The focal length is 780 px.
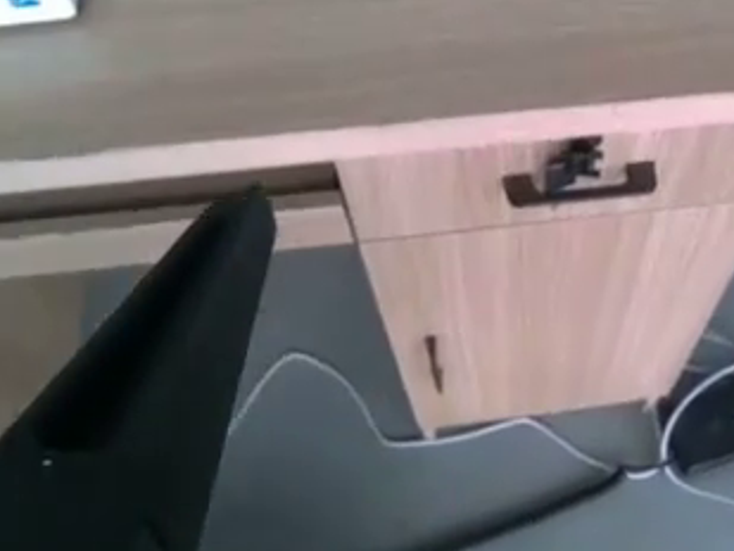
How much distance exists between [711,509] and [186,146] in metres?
0.87

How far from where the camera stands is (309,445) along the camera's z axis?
107.5cm

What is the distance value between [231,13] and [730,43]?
0.996 feet

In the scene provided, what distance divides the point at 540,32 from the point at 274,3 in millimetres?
164

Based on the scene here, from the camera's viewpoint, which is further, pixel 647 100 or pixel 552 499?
pixel 552 499

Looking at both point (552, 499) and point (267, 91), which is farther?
point (552, 499)

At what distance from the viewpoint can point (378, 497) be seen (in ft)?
3.44

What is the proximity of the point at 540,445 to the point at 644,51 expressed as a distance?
0.71 m

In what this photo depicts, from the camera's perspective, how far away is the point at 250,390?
3.674 feet

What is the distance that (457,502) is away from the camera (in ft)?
3.40

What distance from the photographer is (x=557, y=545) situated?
1.00 metres

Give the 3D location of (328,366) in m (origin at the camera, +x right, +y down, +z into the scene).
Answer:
(-0.047, 0.125, 1.105)

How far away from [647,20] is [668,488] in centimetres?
75.3

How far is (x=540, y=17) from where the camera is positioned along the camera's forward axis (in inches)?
18.22

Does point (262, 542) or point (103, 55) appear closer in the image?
point (103, 55)

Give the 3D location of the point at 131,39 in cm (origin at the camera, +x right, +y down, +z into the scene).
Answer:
(-13.6, -14.1, 48.9)

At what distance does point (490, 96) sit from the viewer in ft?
1.47

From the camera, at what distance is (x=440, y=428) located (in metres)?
1.07

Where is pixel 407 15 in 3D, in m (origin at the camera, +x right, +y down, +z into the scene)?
(0.025, -0.159, 0.475)

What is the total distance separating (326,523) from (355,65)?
73.1cm

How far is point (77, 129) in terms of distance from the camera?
469mm
